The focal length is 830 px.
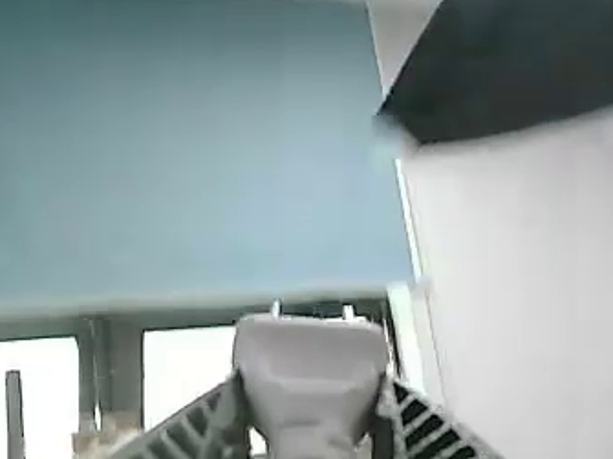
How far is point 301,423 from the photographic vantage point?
120 mm

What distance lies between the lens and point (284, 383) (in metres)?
0.123

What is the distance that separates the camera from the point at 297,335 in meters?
0.130

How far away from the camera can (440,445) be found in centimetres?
11.0

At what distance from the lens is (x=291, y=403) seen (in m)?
0.121

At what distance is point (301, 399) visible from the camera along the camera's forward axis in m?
0.121
